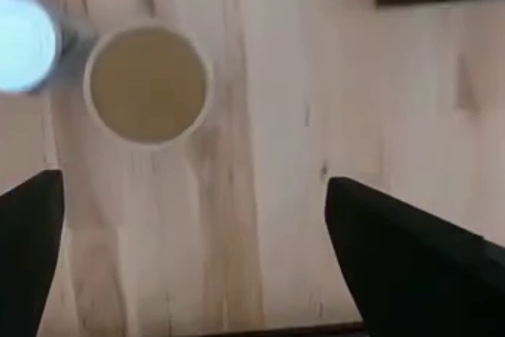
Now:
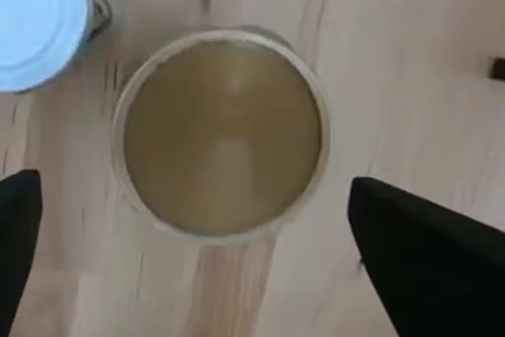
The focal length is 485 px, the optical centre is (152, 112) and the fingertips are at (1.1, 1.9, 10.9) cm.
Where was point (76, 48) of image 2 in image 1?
[53, 61]
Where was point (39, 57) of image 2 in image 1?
[38, 74]
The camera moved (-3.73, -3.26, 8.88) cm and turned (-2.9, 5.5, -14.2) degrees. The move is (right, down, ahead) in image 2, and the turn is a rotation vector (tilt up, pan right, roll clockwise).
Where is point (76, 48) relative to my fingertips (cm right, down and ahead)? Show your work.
Same point in image 1: (53, 61)
Lens distortion: small
Without the rotation = (53, 61) rotated by (2.9, -5.5, 14.2) degrees = (22, 5)
Disparity in x = 22 - 76 = -54 px
Pixels from centre = 22 - 152 = -130 px
Depth = (focal length × move right - pixels from centre × move ahead) / disparity = (485 × (-3.73) - (-130) × 8.88) / (-54) = (-1809.05 - (-1154.4)) / (-54) = -654.65 / (-54) = 12.1 cm
Right of the camera = (x - centre x) × depth / focal length = (76 - 152) × 12.1 / 485 = -1.9 cm
Down from the camera = (y - centre y) × depth / focal length = (48 - 112) × 12.1 / 485 = -1.6 cm
From the fingertips = (right, down, depth) - fingertips = (-1.9, -1.6, 12.1) - (1.1, 1.9, 10.9) = (-3.0, -3.5, 1.2) cm
If I closed now, would that point be between the fingertips? no
